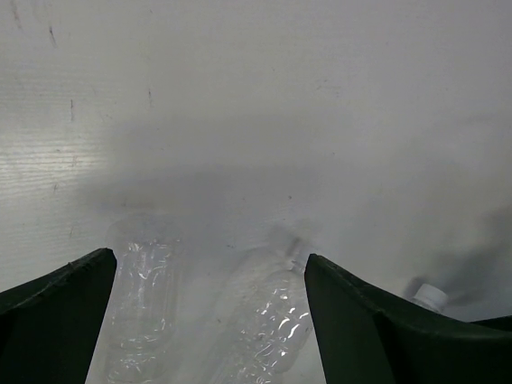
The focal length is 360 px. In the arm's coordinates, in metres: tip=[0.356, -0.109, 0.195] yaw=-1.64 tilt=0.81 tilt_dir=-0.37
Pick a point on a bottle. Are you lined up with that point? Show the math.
Bottle: at (145, 239)
Where the gripper would land if lowered straight down: (159, 214)
Error right in the image: about -0.011 m
Error up in the image: about -0.023 m
Image right, in the arm's axes = (cos(yaw), sin(yaw)) = (cos(-1.64), sin(-1.64)) = (-0.069, -0.998)
Image up, in the arm's axes = (-sin(yaw), cos(yaw)) = (0.998, -0.069)
Move = error right * image right + error up * image up = -0.011 * (-0.069, -0.998) + (-0.023) * (0.998, -0.069) = (-0.022, 0.013) m
Goal = tip + move = (0.356, -0.109) + (-0.022, 0.013) = (0.334, -0.096) m
Length of the move = sqrt((-0.022)^2 + 0.013^2) = 0.026 m
Lined up (within 0.02 m)? 0.026 >= 0.02, so no
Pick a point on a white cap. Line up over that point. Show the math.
White cap: at (428, 295)
Where the gripper would land if lowered straight down: (159, 214)
Error right in the image: about 0.301 m
Error up in the image: about -0.099 m
Image right, in the arm's axes = (cos(yaw), sin(yaw)) = (cos(-1.64), sin(-1.64)) = (-0.069, -0.998)
Image up, in the arm's axes = (-sin(yaw), cos(yaw)) = (0.998, -0.069)
Move = error right * image right + error up * image up = 0.301 * (-0.069, -0.998) + (-0.099) * (0.998, -0.069) = (-0.120, -0.294) m
Goal = tip + move = (0.356, -0.109) + (-0.120, -0.294) = (0.236, -0.403) m
Length of the move = sqrt((-0.120)^2 + (-0.294)^2) = 0.318 m
Already lined up (within 0.02 m)? 0.318 >= 0.02, so no
